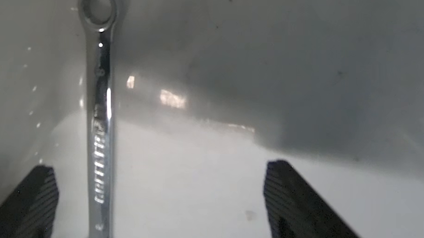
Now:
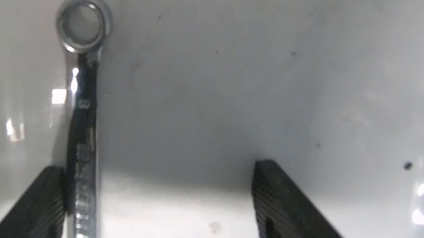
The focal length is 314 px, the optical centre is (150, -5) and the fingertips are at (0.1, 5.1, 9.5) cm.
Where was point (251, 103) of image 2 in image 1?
[293, 111]
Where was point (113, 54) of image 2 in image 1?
[173, 52]
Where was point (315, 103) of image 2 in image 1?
[358, 120]
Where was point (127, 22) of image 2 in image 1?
[188, 27]
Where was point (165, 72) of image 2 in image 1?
[216, 73]
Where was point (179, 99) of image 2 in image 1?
[227, 98]
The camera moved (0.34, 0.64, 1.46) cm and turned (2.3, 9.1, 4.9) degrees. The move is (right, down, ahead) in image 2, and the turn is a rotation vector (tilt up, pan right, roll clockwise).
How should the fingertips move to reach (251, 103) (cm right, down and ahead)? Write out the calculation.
In image 1: (293, 111)
Lens distortion: small
Corrected for the turn = (293, 111) rotated by (-2.3, -9.1, -4.9) degrees = (247, 108)
Parallax in y = 108 - 103 = 5 px, too small to triangulate
Estimated depth ≈ 9.3 cm
Right of the camera ≈ 3.0 cm
Down from the camera ≈ 3.0 cm
From the fingertips = (right, down, depth) - fingertips = (3.0, 3.0, 9.3) - (0.1, 5.1, 9.5) = (2.9, -2.1, -0.2) cm
Is that point where the fingertips would close? no
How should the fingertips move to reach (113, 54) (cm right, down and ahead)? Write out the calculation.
In image 1: (173, 52)
Lens distortion: small
Corrected for the turn = (173, 52) rotated by (-2.3, -9.1, -4.9) degrees = (128, 65)
Parallax in x = 128 - 113 = 15 px
Pixels from centre = 128 - 150 = -22 px
Depth = (focal length * move right - pixels from centre * move ahead) / parallax = (314 * 0.34 - (-22) * 1.46) / 15 = (106.76 - (-32.12)) / 15 = 138.88 / 15 = 9.3 cm
Right of the camera = (x - centre x) * depth / focal length = (113 - 150) * 9.3 / 314 = -1.1 cm
Down from the camera = (y - centre y) * depth / focal length = (54 - (-5)) * 9.3 / 314 = 1.7 cm
From the fingertips = (right, down, depth) - fingertips = (-1.1, 1.7, 9.3) - (0.1, 5.1, 9.5) = (-1.2, -3.4, -0.2) cm
Is that point where the fingertips would close? no
